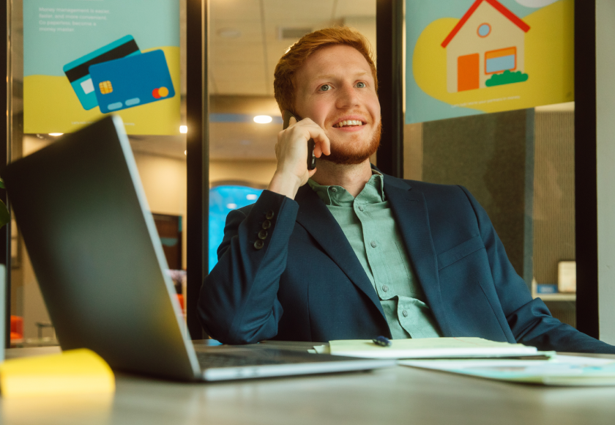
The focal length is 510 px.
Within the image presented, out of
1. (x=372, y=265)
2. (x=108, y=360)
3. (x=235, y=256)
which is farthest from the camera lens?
(x=372, y=265)

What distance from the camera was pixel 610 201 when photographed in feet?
6.94

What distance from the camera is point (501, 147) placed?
2412 mm

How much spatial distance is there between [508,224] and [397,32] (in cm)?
109

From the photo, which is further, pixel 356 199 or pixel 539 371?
pixel 356 199

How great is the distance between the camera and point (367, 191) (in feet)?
5.10

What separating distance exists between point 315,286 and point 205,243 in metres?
1.36

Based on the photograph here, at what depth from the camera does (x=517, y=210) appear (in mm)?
2363

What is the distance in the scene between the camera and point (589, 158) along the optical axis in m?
2.14

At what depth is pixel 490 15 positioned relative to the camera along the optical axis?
239 cm

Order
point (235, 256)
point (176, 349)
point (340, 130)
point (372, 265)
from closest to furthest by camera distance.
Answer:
1. point (176, 349)
2. point (235, 256)
3. point (372, 265)
4. point (340, 130)

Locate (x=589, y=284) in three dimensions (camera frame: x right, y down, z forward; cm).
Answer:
(118, 30, 212)

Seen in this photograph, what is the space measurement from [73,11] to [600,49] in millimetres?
2479

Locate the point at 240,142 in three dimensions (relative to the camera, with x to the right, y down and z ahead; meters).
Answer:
(-0.39, -0.40, 2.91)

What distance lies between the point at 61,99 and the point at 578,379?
263 centimetres

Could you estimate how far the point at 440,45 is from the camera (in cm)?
247

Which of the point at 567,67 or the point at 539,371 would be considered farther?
the point at 567,67

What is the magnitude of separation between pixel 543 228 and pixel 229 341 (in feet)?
5.66

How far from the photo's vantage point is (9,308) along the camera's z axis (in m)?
2.52

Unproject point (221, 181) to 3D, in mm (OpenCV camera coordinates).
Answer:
(-458, -166, 2697)

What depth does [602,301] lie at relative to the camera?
211 cm

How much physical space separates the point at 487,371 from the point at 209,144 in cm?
219

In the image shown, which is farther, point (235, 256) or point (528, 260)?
point (528, 260)
